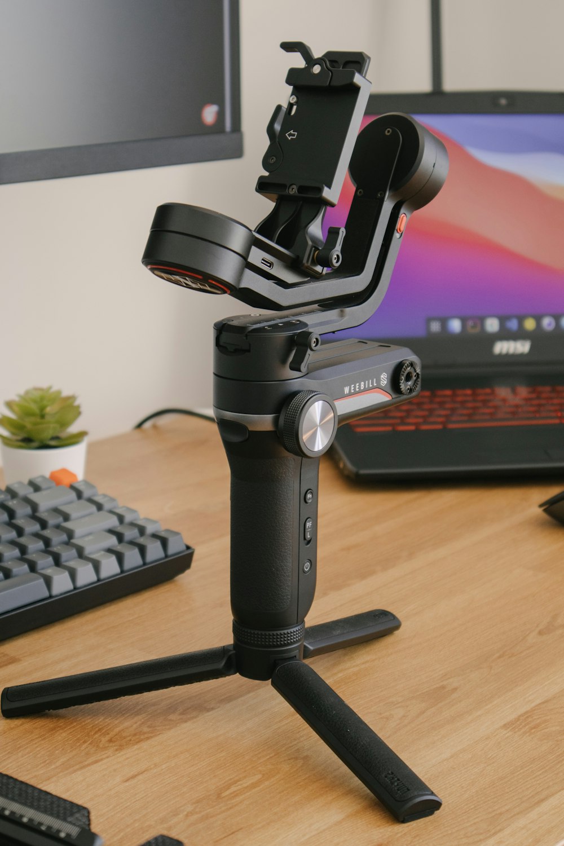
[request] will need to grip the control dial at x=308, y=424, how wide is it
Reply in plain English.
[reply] Probably around 3.1 centimetres.
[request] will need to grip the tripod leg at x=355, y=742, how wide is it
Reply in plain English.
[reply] Probably around 2.0 centimetres.
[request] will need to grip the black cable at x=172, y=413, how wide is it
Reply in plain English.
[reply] Probably around 0.4 centimetres.
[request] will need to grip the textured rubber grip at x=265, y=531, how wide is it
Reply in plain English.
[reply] Probably around 4.1 centimetres.
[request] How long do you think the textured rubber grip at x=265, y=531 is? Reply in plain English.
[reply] Looks like 9.6 centimetres.
